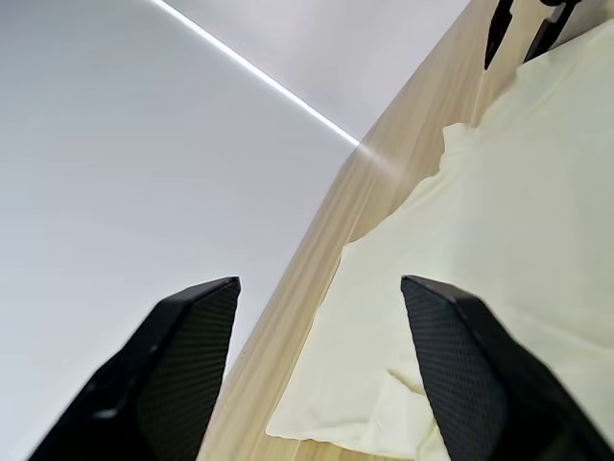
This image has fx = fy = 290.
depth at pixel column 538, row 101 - 26.9cm.
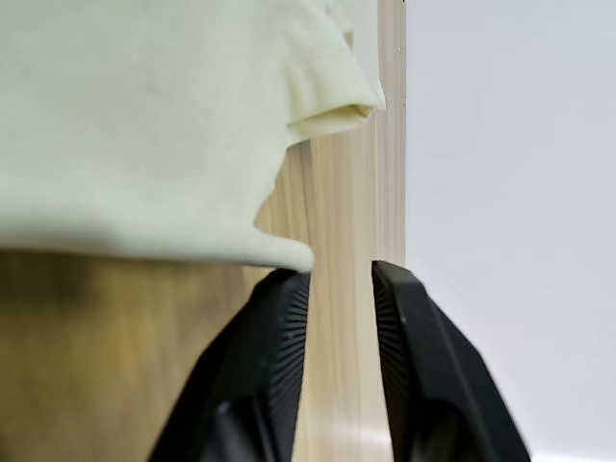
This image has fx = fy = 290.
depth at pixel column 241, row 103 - 9.9cm.
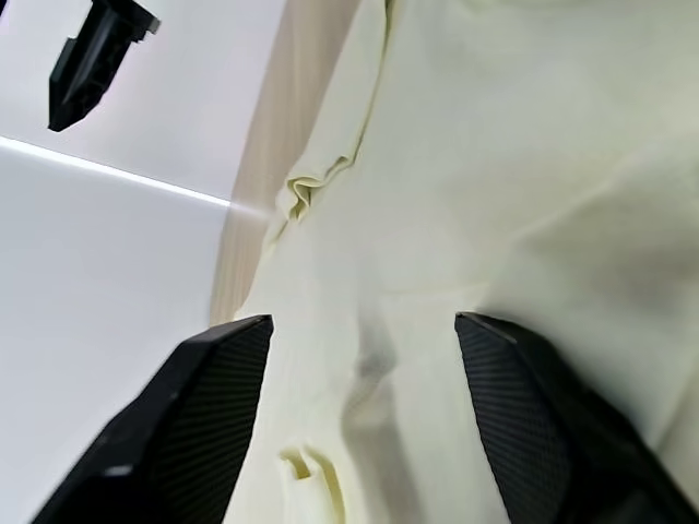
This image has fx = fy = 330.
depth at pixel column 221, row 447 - 6.9cm.
